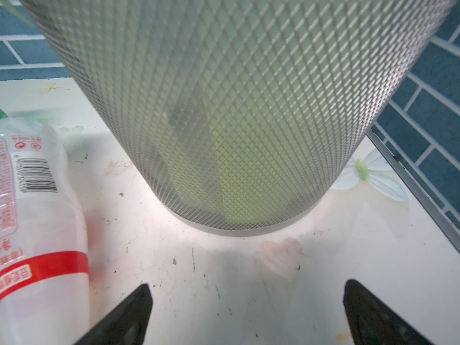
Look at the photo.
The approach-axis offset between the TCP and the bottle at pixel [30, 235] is 33 mm.
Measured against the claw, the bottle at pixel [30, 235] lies left.
